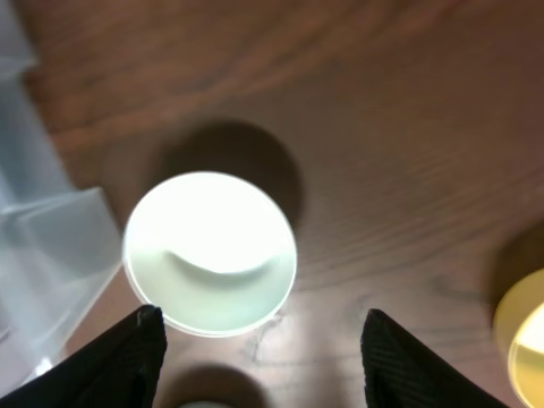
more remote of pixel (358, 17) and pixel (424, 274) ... pixel (424, 274)
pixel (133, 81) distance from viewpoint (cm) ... 27
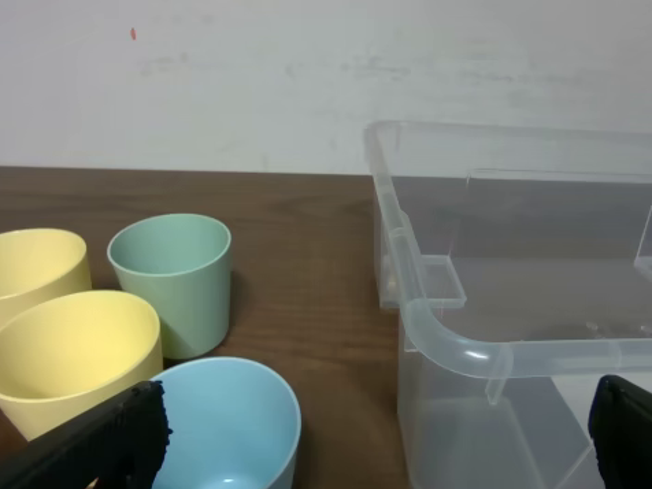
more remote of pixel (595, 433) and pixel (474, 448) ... pixel (474, 448)
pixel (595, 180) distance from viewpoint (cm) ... 39
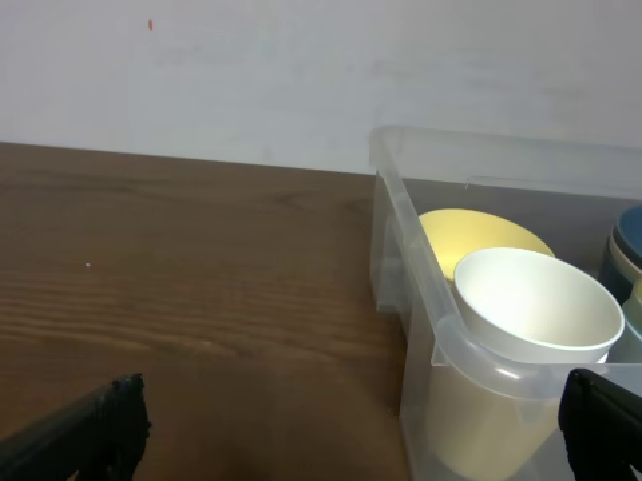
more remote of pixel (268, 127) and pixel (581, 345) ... pixel (268, 127)
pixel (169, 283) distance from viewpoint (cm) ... 38
